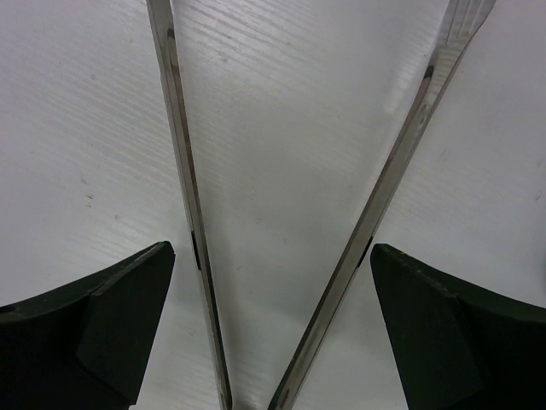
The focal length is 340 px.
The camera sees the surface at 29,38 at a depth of 15 cm.
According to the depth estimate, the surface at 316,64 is 15 cm from the camera.
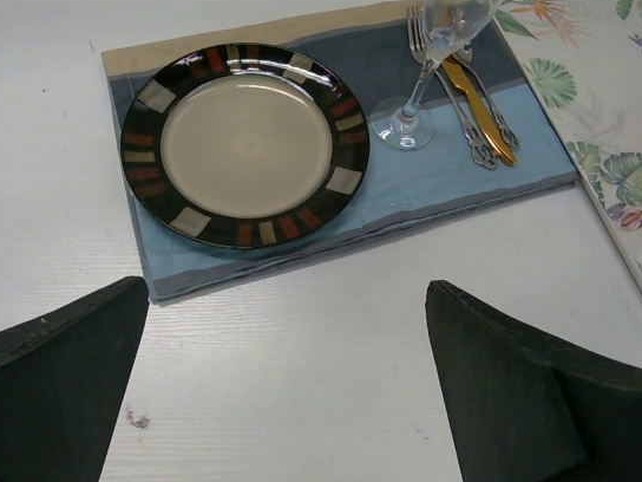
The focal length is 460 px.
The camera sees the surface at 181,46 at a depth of 46 cm.
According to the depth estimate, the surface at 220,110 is 43 cm from the camera.
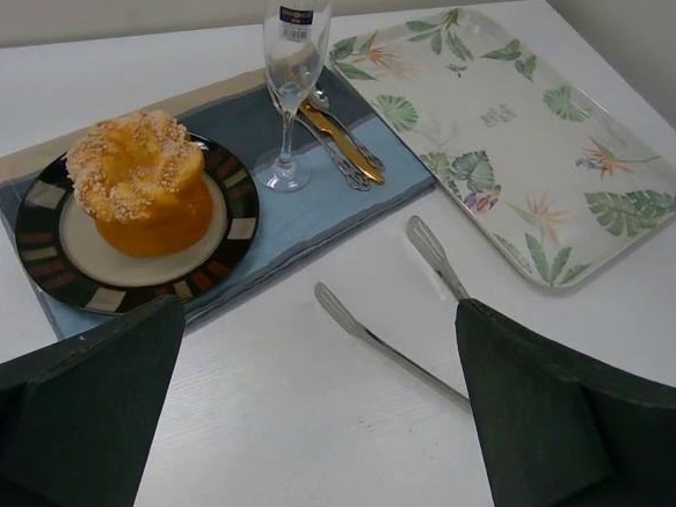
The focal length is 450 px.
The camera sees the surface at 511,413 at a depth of 10 cm.
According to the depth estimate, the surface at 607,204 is 55 cm from the camera.
